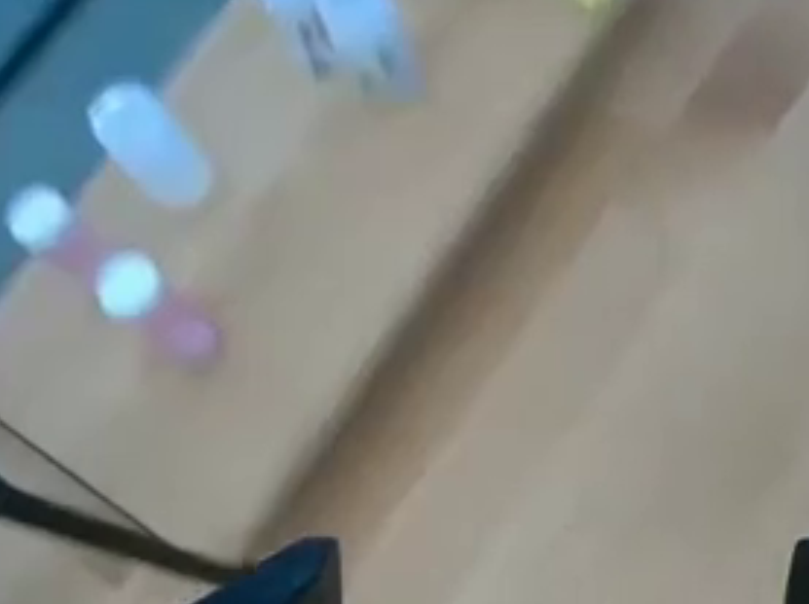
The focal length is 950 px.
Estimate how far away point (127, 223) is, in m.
0.476
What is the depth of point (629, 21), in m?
0.507
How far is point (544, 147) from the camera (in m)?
0.492
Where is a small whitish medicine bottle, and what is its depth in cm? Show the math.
Location: (147, 141)
Edge pixels: (103, 91), (198, 202)
Size in pixels = √((198 - 103)² + (202 - 91)²) = 146 px
True size ≈ 6.5 cm
Distance = focal length × true size / size in pixels = 950 × 6.5 / 146 = 42.3 cm
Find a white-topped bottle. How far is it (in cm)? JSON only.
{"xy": [138, 302], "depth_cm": 38.5}
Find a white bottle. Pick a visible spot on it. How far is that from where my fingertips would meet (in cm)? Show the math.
Where the fingertips would meet: pixel (564, 597), depth ≈ 11.0 cm
White bottle: pixel (360, 16), depth ≈ 41.5 cm
Forward = object depth - fingertip depth = 41.5 - 11.0 = 30.5 cm
Right of the fingertips ≈ -6.1 cm
Down from the fingertips ≈ -20.3 cm
Total distance = √(forward² + right² + down²) = √(30.5² + (-6.1)² + (-20.3)²) = 37.1 cm
